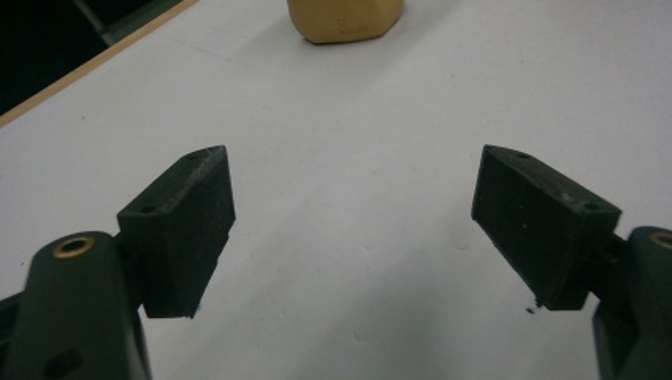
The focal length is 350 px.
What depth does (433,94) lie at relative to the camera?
0.19m

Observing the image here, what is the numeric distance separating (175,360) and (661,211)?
0.19m

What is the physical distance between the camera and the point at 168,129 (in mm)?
238

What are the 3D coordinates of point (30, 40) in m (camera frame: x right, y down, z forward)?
(-1.072, -0.527, 1.201)

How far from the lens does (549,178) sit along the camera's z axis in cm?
8.3

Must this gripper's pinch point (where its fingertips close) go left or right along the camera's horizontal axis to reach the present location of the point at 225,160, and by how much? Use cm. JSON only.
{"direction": "left", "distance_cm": 3.9}

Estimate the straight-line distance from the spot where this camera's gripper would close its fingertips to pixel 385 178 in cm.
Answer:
6.0

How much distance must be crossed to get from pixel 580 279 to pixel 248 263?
12.4cm

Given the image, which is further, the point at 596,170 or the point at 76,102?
the point at 76,102

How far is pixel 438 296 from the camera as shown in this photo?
0.12m

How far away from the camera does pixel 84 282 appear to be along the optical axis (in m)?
0.06

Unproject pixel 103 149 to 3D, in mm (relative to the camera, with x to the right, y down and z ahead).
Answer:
(-166, -29, 244)

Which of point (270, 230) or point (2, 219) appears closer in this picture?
point (270, 230)

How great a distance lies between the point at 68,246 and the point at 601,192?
0.17 metres

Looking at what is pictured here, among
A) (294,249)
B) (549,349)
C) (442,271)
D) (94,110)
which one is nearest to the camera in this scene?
(549,349)

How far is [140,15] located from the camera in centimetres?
147.1

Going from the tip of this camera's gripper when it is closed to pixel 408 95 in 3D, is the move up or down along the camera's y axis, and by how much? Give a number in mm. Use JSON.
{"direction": "up", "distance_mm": 49}

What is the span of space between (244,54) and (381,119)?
0.490 feet

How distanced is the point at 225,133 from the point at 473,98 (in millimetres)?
147

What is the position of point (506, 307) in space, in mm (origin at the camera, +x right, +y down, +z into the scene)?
(58, 40, 117)

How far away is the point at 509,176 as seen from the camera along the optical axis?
8.9cm

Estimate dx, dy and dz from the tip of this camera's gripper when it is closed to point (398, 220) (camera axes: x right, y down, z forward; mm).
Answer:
(22, 18, 41)

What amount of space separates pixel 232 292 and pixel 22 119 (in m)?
0.31

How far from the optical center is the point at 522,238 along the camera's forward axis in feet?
0.28

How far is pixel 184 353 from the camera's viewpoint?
0.14 meters

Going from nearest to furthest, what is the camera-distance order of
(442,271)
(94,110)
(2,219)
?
(442,271)
(2,219)
(94,110)
